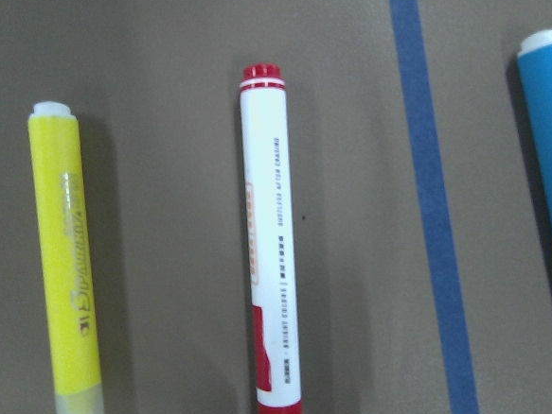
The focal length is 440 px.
Q1. Is the surface at <477, 154> at less than 10 cm from the camera?
(A) No (B) Yes
A1. A

Q2. What's the z-distance of the surface at <171, 39> from the camera?
(A) 3.6 cm (B) 5.9 cm (C) 15.9 cm (D) 9.7 cm
A2. C

Q3. How far is the surface at <275, 215> from where the picture was taken?
(A) 24.2 cm (B) 14.4 cm
A3. B

Q4. How far does the surface at <529, 286> lie from the point of view of this shot?
(A) 33.7 cm (B) 3.5 cm (C) 15.9 cm (D) 7.5 cm
A4. C

Q5. i need the depth for the surface at <3, 269>
(A) 44.4 cm (B) 16.0 cm (C) 26.6 cm (D) 74.2 cm
A5. B

Q6. Along the viewing direction, how far away is the surface at <311, 6>?
(A) 55.6 cm (B) 15.9 cm (C) 29.7 cm
A6. B

Q7. Not the pixel distance, the real one: how far is the surface at <3, 269> from the surface at <529, 286>?
(A) 19.1 cm (B) 9.2 cm (C) 4.4 cm (D) 2.1 cm
A7. A

